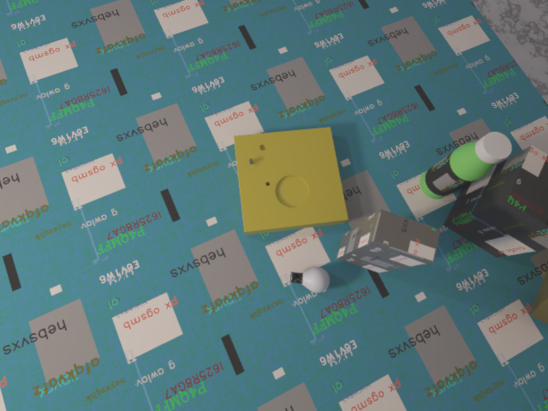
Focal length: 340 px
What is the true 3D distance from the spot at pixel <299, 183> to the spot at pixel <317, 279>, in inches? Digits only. 5
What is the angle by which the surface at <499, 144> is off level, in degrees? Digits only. 0
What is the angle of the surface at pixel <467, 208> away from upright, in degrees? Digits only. 0
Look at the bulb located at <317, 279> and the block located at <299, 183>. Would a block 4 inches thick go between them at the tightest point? No.
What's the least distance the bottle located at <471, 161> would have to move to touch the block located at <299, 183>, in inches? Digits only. 4
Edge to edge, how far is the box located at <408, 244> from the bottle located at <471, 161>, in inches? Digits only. 4
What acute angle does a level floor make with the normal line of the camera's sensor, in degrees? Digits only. 74
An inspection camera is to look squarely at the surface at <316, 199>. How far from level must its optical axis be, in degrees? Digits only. 90
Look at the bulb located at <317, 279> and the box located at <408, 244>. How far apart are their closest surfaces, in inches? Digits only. 1
